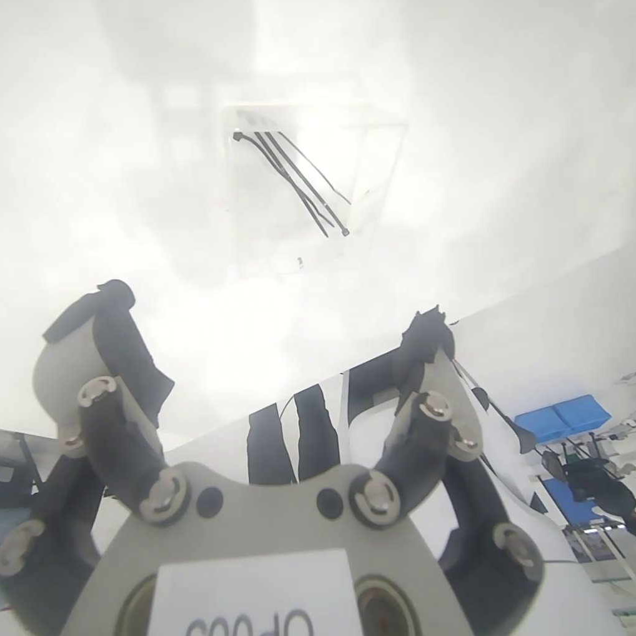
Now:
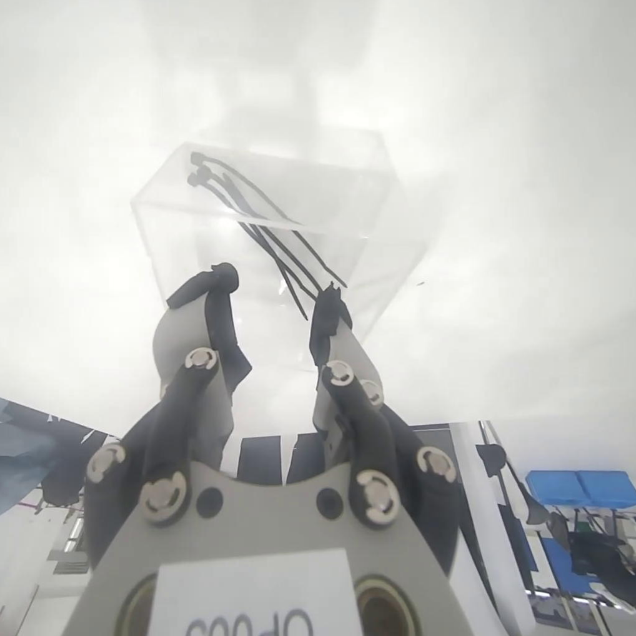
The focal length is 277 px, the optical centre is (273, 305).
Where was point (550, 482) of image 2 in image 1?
[536, 421]
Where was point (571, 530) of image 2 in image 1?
[563, 463]
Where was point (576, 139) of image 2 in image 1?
[435, 52]
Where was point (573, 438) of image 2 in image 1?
[541, 375]
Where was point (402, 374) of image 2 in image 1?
[375, 288]
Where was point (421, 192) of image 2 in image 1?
[352, 109]
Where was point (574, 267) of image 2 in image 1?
[466, 152]
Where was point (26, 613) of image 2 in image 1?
out of view
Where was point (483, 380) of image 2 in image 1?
[436, 277]
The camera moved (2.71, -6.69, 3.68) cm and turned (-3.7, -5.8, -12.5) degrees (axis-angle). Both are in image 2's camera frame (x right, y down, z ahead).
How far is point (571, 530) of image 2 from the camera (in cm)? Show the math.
Match in image 1: (563, 463)
Lens distortion: small
With the camera's turn undone = (563, 463) rotated by (3.7, 5.8, 12.5) degrees = (569, 521)
Shift in y = 521 - 530 = -9 px, too small to triangulate
Depth by eye ~ 357.2 cm
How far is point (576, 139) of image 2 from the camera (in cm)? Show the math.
Match in image 1: (435, 52)
Lens distortion: small
With the camera's turn undone = (435, 52) rotated by (3.7, 5.8, 12.5) degrees = (550, 46)
Shift in y = 46 - 139 = -93 px
Pixels from centre = 46 - 305 = -259 px
Depth = (focal length * move down - pixels from centre * move ahead) / shift = (277 * (-6.69) - (-259) * 3.68) / (-93) = (-1853.13 - (-953.12)) / (-93) = -900.01 / (-93) = 9.7 cm
